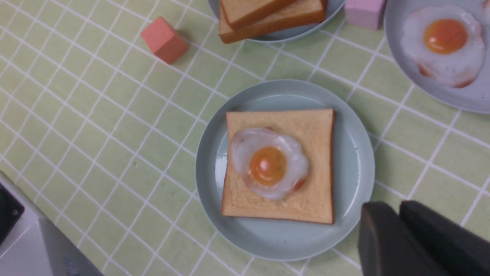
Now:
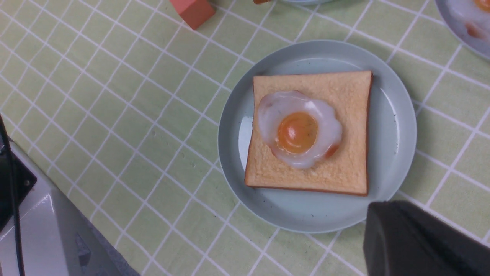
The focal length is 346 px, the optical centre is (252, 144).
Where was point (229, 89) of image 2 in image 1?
[205, 122]
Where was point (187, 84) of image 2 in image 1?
[165, 117]
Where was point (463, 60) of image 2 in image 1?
[417, 97]
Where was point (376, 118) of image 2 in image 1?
[339, 151]
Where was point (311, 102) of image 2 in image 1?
[279, 138]
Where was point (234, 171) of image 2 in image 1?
[212, 200]
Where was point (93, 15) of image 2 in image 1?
[72, 48]
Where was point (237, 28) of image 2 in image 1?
[211, 63]
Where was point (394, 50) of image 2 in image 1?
[354, 88]
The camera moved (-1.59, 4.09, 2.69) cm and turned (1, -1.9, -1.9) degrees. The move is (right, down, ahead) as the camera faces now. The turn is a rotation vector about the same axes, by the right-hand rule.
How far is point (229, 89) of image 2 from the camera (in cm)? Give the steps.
Match in image 1: (205, 122)
Lens distortion: small
Without the rotation = (205, 122) rotated by (-1, 1.9, 1.9) degrees = (217, 127)
Shift in y = 127 − 89 = 38 px
Pixels from centre = 127 − 144 = -17 px
Depth = (focal length × move down − pixels from centre × move ahead) ÷ shift = (346 × 4.09 − (-17) × 2.69) ÷ 38 = (1415.14 − (-45.73)) ÷ 38 = 1460.87 ÷ 38 = 38.4 cm
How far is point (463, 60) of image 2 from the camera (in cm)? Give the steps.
Match in image 1: (417, 97)
Lens distortion: small
Without the rotation = (417, 97) rotated by (-1, 1.9, 1.9) degrees = (432, 108)
Shift in y = 108 − 60 = 48 px
Pixels from centre = 108 − 144 = -36 px
Depth = (focal length × move down − pixels from centre × move ahead) ÷ shift = (346 × 4.09 − (-36) × 2.69) ÷ 48 = (1415.14 − (-96.84)) ÷ 48 = 1511.98 ÷ 48 = 31.5 cm
